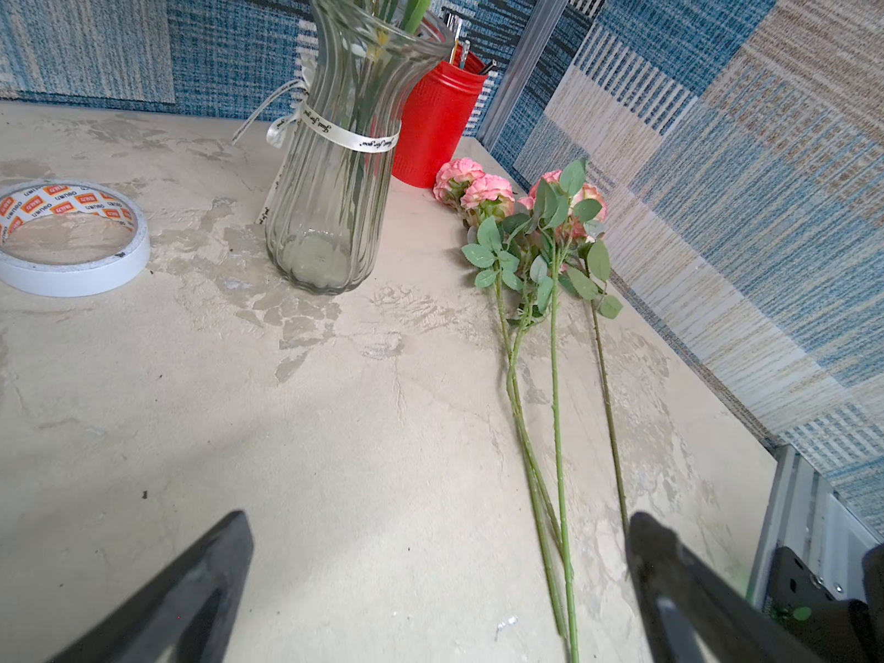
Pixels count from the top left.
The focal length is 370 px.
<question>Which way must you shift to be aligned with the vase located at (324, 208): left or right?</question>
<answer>Left</answer>
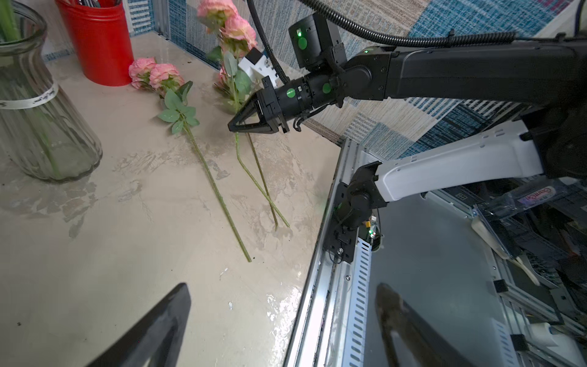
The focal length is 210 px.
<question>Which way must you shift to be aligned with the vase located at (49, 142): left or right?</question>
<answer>Left</answer>
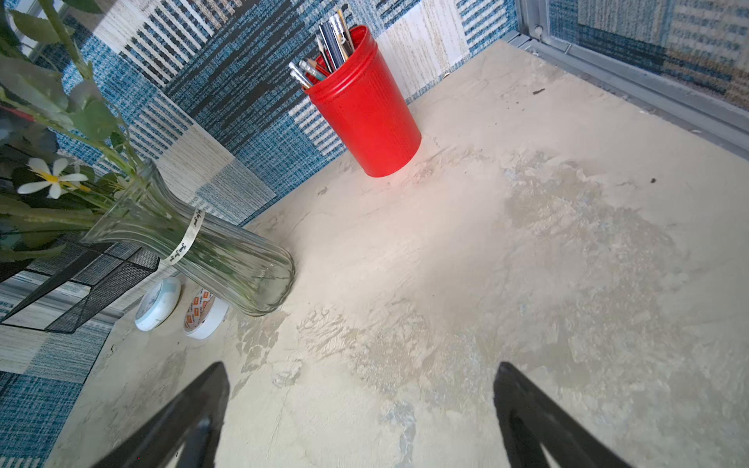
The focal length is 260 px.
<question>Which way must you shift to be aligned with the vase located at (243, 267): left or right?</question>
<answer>Left</answer>
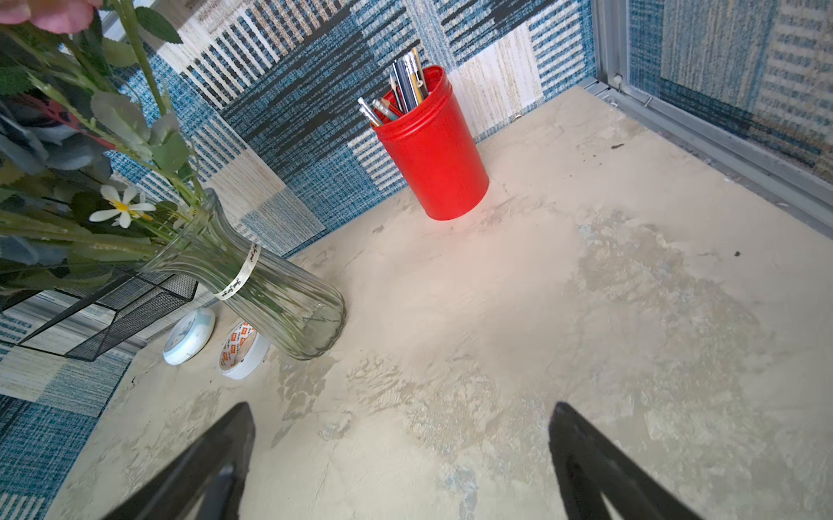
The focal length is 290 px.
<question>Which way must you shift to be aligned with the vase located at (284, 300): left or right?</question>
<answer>Left</answer>
